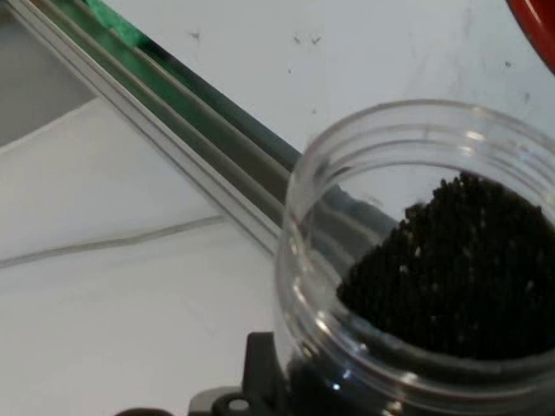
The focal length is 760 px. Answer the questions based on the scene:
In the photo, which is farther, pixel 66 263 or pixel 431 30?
pixel 66 263

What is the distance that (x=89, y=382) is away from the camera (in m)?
0.641

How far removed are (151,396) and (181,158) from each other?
242mm

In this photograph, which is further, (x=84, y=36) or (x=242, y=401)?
(x=84, y=36)

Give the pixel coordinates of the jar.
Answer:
(446, 273)

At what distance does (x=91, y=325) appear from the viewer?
0.681 m

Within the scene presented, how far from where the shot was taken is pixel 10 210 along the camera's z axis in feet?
2.581

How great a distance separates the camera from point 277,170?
0.677m

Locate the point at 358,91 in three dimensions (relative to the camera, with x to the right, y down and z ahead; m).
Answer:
(0.043, -0.063, 0.417)

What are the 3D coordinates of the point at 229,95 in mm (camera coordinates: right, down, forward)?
(-35, -81, 553)

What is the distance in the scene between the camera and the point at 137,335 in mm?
669

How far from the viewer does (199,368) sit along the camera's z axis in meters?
0.640

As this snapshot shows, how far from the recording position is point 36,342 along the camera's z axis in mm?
675

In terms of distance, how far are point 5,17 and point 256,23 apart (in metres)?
0.689

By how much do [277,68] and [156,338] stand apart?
0.972 ft

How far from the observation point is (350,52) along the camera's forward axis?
403mm

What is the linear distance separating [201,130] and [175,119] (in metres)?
0.036

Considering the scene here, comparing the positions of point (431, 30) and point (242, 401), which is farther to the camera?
point (431, 30)
